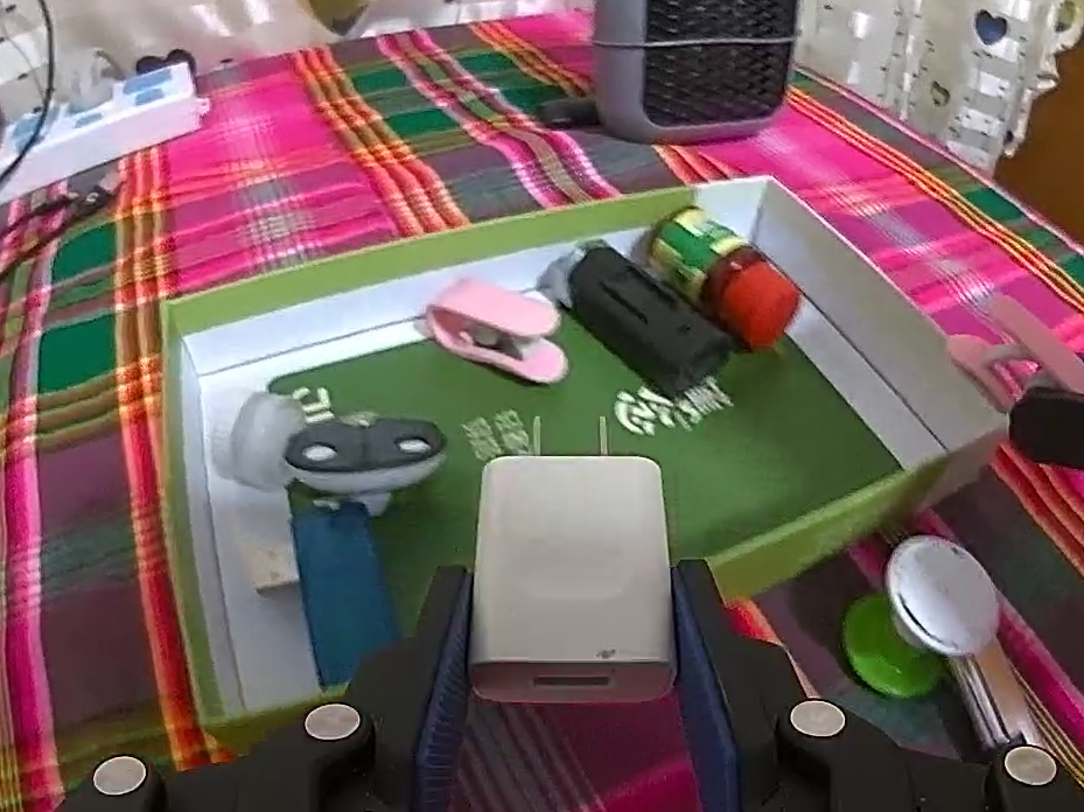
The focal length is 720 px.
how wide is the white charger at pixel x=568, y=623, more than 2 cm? Yes.
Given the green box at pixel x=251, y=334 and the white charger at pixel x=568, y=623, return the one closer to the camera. white charger
